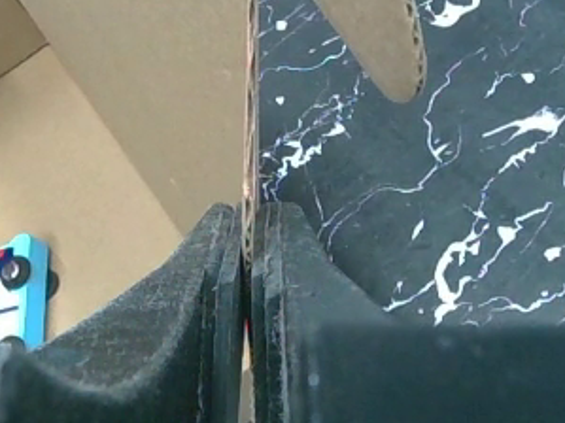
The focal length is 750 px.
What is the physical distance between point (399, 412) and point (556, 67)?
35.7cm

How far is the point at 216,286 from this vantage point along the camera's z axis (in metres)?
0.11

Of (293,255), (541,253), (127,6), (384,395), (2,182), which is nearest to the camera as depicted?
(384,395)

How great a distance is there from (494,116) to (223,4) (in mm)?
228

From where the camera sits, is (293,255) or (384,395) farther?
(293,255)

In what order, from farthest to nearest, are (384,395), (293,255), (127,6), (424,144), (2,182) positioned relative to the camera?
(2,182), (424,144), (127,6), (293,255), (384,395)

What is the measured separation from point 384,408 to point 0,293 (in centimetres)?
35.8

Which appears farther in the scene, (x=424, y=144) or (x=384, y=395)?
(x=424, y=144)

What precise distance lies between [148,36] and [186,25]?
3.4 cm

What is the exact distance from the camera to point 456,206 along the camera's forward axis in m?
0.34

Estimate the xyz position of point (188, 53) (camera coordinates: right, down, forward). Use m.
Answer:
(-0.025, -0.042, 0.195)

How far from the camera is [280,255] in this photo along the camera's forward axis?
11.1 centimetres

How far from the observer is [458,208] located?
1.125ft

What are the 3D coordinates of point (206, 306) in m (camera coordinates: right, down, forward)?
(-0.010, 0.012, 0.101)

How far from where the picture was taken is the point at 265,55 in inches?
15.85

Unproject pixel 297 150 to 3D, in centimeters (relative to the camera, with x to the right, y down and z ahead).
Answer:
(0.8, -3.1, 37.5)

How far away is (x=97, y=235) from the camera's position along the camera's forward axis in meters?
0.38

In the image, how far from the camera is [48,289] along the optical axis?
0.38 m

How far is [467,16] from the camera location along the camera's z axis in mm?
380

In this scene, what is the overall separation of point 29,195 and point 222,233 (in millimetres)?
298

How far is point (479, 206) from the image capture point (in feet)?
1.12

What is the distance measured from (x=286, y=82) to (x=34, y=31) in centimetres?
15.7

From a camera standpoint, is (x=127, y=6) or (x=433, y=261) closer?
(x=127, y=6)
